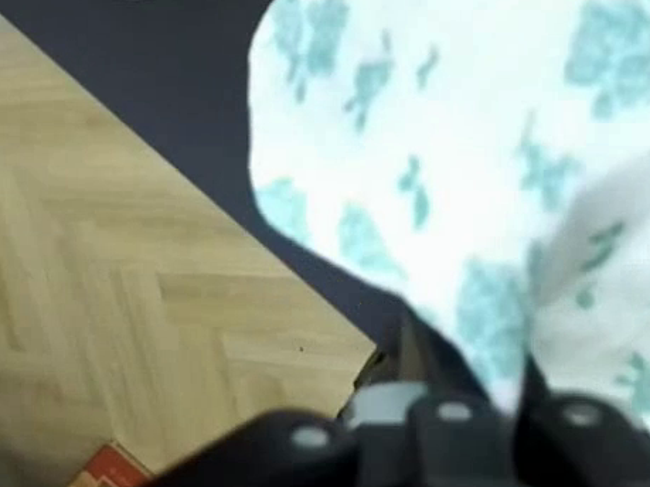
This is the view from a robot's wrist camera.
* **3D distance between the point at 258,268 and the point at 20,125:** 0.4 meters.
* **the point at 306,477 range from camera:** 0.1 meters.
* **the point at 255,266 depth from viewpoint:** 1.6 meters.
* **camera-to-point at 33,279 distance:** 1.8 meters.
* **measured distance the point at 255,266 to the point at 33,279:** 0.5 meters.
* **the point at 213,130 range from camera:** 0.6 meters.
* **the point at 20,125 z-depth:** 1.6 meters.
